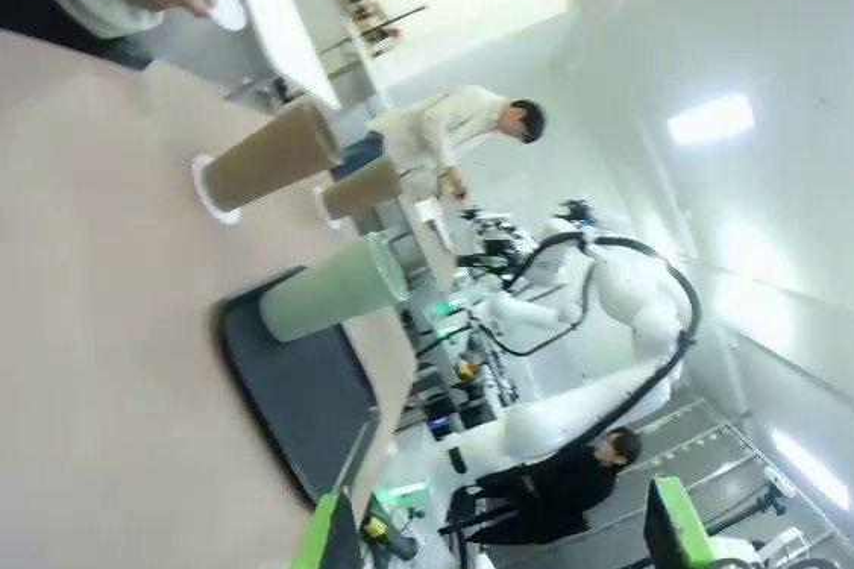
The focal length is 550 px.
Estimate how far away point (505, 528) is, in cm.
286.2
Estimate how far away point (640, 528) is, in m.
3.857
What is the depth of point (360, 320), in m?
0.969
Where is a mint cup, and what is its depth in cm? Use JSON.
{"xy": [358, 282], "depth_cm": 59.0}
